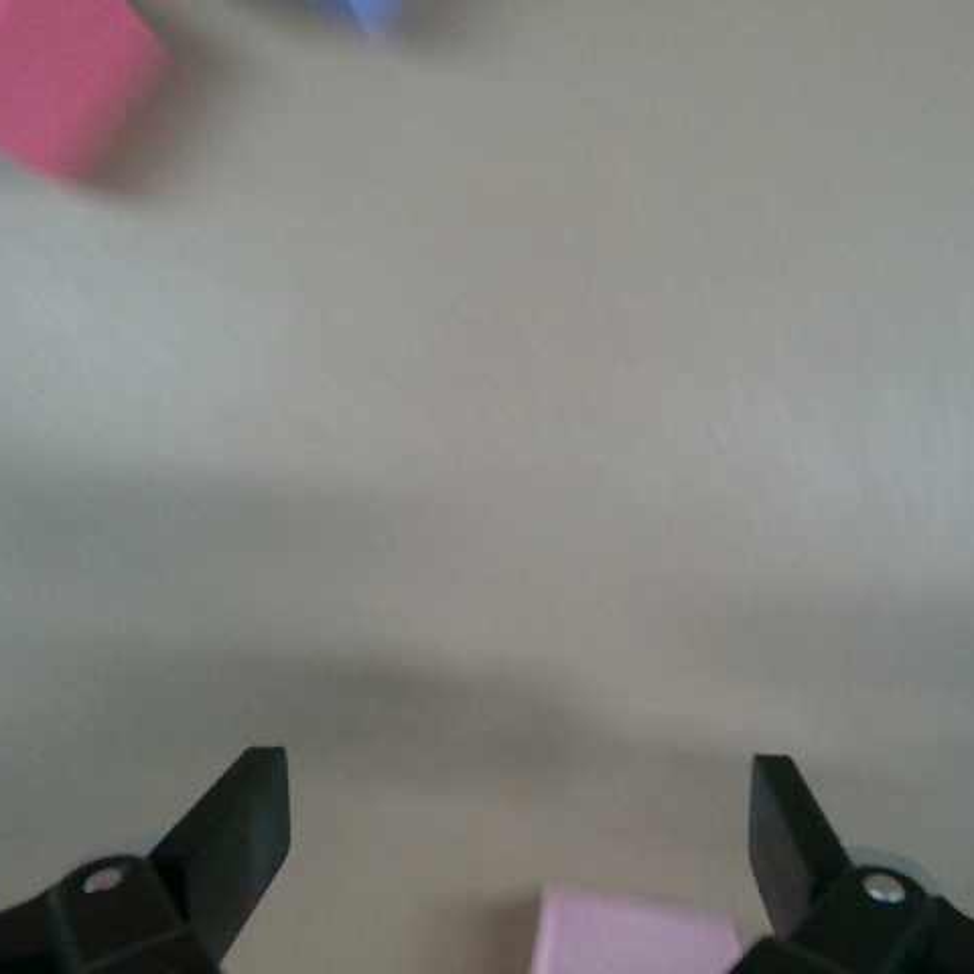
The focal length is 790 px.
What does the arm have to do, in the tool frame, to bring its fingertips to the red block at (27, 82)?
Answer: 15cm to the left, 18cm up, 8cm forward
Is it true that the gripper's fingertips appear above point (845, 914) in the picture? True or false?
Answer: true
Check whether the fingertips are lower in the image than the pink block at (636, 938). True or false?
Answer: false
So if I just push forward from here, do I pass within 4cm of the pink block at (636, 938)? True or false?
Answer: false
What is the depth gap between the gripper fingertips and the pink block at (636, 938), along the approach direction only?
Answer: approximately 8cm
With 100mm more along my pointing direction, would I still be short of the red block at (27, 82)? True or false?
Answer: false
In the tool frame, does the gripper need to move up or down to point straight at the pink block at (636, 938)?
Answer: down
